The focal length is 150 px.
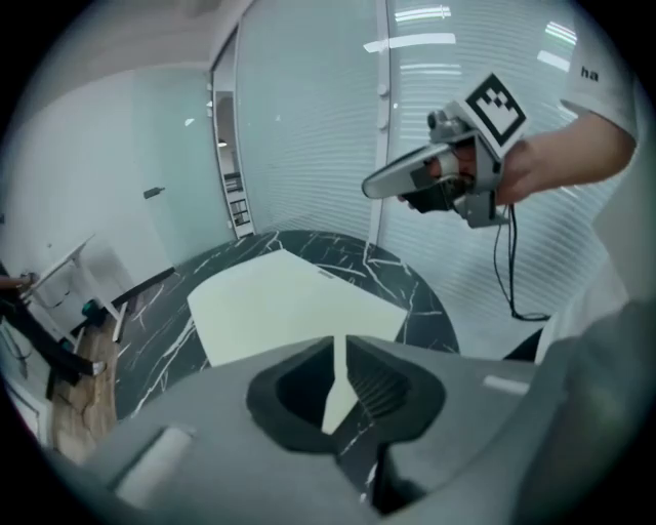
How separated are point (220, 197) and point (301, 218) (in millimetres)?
1517

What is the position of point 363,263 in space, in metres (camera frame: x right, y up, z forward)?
(0.083, -0.006, 0.427)

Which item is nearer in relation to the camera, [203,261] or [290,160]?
[203,261]

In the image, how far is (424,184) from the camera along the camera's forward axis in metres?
0.139

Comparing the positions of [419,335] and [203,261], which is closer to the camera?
[419,335]

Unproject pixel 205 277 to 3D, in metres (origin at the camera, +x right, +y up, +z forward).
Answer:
(-0.368, -0.047, 0.371)

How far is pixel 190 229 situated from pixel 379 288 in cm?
203.7

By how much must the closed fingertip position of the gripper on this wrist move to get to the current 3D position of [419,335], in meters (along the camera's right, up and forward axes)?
(0.150, -0.084, 0.137)

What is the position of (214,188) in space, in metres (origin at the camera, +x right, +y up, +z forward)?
(-1.372, 0.844, 1.436)

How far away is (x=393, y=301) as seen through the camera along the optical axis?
316mm

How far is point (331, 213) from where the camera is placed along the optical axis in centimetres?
62.8

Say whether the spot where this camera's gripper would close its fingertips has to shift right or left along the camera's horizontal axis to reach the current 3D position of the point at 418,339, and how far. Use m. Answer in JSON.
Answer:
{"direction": "right", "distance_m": 0.145}

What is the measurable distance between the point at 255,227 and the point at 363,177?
106.7cm

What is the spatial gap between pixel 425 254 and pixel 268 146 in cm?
92.2

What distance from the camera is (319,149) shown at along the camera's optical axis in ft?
1.703

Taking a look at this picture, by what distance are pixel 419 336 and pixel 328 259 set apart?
0.295m

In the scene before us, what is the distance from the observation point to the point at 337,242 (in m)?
0.524

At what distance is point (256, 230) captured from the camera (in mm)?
1229

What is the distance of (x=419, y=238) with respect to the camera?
0.453 metres

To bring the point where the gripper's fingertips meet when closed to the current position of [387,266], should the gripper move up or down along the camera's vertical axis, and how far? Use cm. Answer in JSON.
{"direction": "up", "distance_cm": 3.9}

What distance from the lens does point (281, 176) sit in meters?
0.734

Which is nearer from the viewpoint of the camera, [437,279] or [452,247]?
[452,247]

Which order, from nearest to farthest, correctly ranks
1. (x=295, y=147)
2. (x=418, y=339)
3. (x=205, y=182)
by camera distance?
1. (x=418, y=339)
2. (x=295, y=147)
3. (x=205, y=182)

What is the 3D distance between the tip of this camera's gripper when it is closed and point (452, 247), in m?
0.459

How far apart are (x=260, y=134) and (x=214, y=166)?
1198mm

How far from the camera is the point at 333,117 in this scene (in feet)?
1.377

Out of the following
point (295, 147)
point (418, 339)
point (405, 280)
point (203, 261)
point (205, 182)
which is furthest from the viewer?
point (205, 182)
